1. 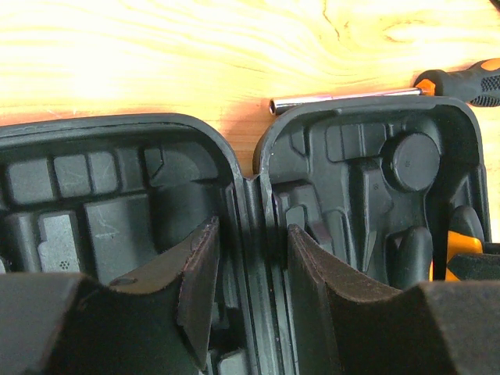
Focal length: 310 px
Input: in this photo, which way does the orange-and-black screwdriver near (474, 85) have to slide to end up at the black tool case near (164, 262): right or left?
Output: Left
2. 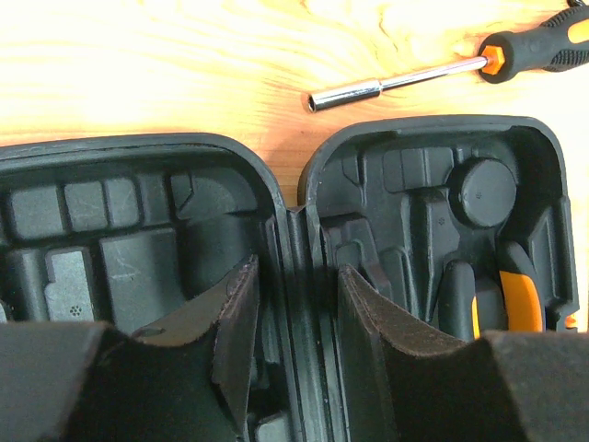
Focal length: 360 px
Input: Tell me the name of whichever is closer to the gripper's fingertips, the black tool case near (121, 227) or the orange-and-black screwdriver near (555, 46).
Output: The black tool case
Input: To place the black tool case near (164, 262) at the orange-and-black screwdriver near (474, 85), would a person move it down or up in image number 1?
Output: Up
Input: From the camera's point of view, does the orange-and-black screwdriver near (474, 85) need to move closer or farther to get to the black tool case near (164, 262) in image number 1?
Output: Closer
